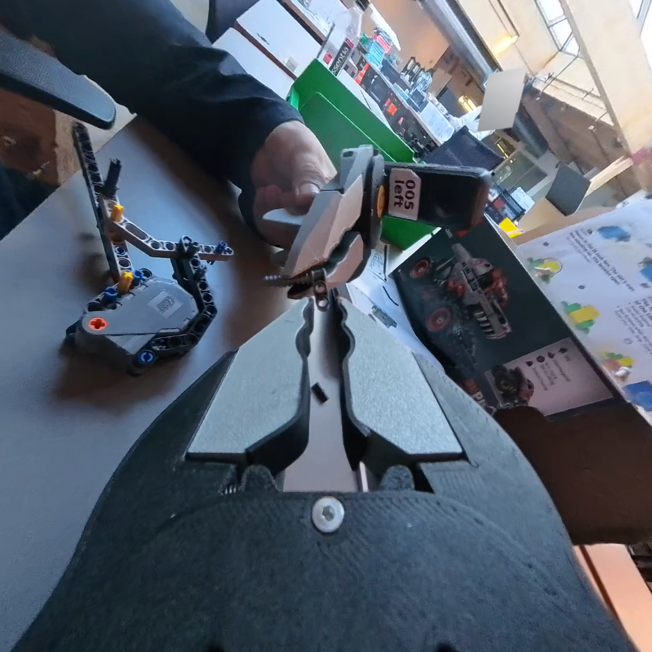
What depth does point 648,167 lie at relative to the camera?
4.936m

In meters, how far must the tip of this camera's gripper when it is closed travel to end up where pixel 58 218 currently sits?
0.172

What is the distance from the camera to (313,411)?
206 mm

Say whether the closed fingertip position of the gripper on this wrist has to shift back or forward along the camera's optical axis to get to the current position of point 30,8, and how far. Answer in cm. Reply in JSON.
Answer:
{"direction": "forward", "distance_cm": 6.8}

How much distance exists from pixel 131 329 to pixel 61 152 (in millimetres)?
1088

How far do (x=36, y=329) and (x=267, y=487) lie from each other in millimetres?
154

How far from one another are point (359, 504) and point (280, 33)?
1.345 metres

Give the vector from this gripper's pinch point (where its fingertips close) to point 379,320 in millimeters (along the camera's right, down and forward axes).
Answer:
(55, 8, 125)

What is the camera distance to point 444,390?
0.268 feet

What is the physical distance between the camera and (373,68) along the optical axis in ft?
15.552

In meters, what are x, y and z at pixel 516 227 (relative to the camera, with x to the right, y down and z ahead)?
(1.468, -0.760, 2.107)

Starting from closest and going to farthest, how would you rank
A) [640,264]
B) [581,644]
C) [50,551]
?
[581,644], [50,551], [640,264]

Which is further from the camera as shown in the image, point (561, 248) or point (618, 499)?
point (561, 248)

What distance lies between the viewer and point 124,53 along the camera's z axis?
23.1 centimetres

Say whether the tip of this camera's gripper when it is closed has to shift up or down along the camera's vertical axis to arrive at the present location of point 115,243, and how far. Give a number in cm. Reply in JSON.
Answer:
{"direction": "up", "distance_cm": 3.2}

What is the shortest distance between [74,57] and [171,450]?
1.209ft

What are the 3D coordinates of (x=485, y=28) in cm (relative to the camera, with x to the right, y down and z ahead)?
(288.5, -537.5, 494.0)

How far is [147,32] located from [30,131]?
896mm

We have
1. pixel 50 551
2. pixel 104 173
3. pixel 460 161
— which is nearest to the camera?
pixel 50 551

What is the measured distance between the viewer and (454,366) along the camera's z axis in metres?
0.317

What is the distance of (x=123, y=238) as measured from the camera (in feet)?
0.512

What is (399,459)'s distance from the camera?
0.064 metres

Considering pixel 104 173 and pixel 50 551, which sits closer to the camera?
pixel 50 551

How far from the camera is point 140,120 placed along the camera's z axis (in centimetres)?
25.8

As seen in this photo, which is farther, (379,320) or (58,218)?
(379,320)

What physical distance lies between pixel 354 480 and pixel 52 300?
0.695 feet

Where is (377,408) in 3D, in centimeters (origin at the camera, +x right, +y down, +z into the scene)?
(1.4, 2.3, 7.5)
